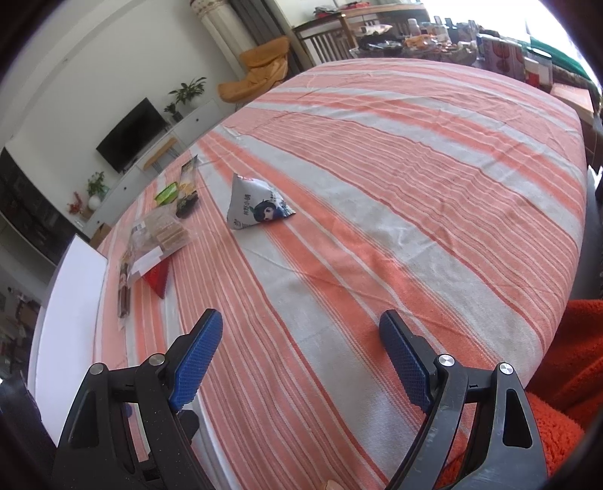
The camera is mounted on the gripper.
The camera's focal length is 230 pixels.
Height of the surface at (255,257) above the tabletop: 0.00 m.
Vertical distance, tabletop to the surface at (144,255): 0.03 m.
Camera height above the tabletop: 0.13 m.
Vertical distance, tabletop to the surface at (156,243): 0.03 m.
